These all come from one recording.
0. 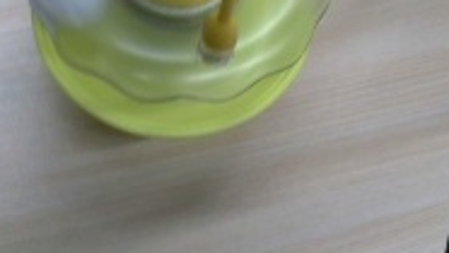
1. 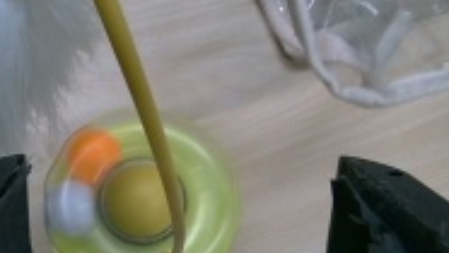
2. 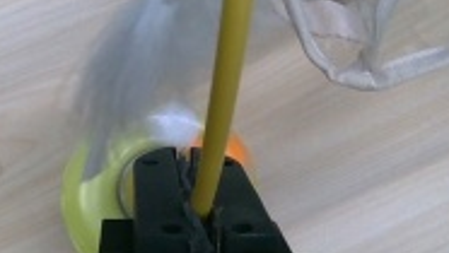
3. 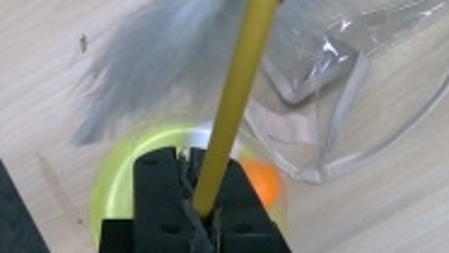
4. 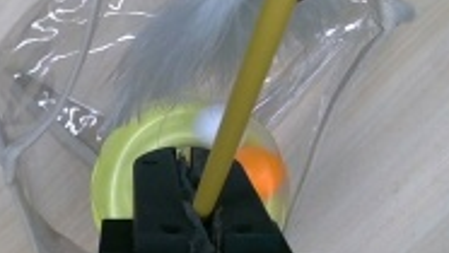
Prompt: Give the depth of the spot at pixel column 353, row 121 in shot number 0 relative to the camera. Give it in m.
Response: 0.213m

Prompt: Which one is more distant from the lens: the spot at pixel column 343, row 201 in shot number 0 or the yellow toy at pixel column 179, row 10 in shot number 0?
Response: the spot at pixel column 343, row 201 in shot number 0

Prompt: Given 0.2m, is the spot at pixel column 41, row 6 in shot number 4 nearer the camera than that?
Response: nope

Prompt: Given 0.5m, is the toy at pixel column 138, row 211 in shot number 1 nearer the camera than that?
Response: yep

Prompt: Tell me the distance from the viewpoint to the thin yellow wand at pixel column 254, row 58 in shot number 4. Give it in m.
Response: 0.087m

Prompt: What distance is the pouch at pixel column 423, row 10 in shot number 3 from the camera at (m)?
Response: 0.457m

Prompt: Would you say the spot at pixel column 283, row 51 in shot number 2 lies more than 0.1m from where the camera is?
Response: yep

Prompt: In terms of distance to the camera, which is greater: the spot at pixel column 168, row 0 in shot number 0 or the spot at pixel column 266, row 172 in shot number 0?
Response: the spot at pixel column 266, row 172 in shot number 0

